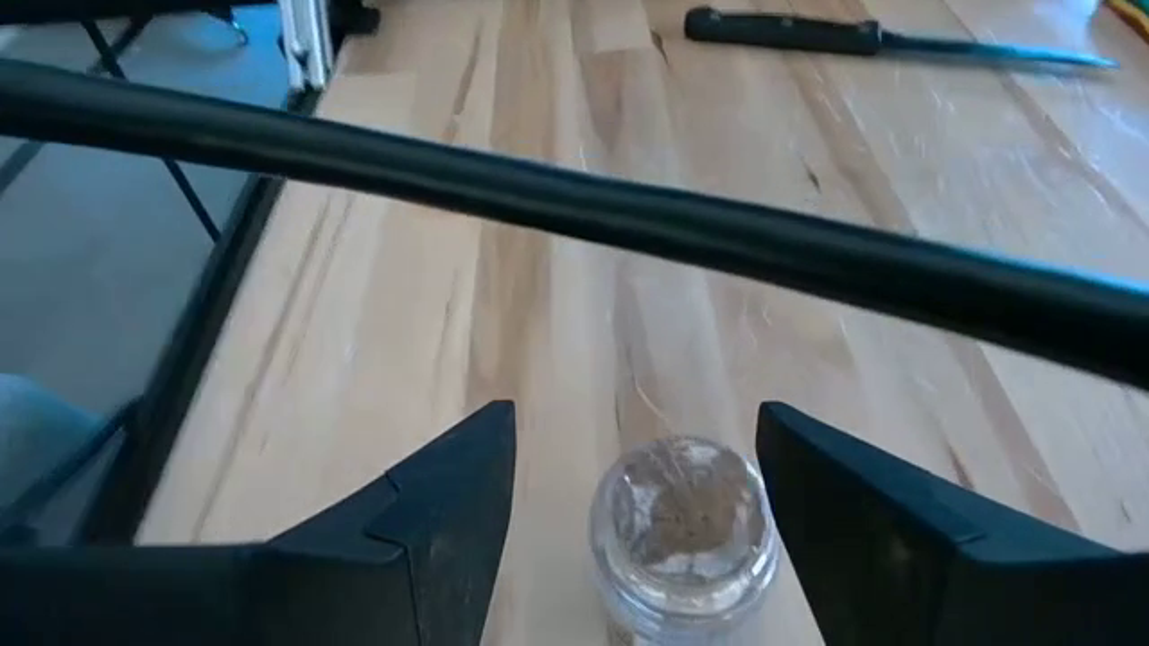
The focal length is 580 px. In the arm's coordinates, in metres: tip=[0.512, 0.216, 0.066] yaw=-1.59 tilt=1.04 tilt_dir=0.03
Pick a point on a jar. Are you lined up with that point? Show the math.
Jar: pixel (686, 523)
Where the gripper would land if it went straight down: (641, 455)
Offset right in the image ~ 0.008 m
Offset up in the image ~ -0.014 m
Image right, in the arm's axes = (cos(yaw), sin(yaw)) = (cos(-1.59), sin(-1.59)) = (-0.019, -1.000)
Image up, in the arm's axes = (-sin(yaw), cos(yaw)) = (1.000, -0.019)
Move = offset right * image right + offset up * image up = 0.008 * (-0.019, -1.000) + (-0.014) * (1.000, -0.019) = (-0.014, -0.008) m
New position = tip + move = (0.512, 0.216) + (-0.014, -0.008) = (0.498, 0.208) m
Length of the move = sqrt((-0.014)**2 + (-0.008)**2) = 0.016 m
Lined up (within 0.02 m)? 0.016 < 0.02, so yes
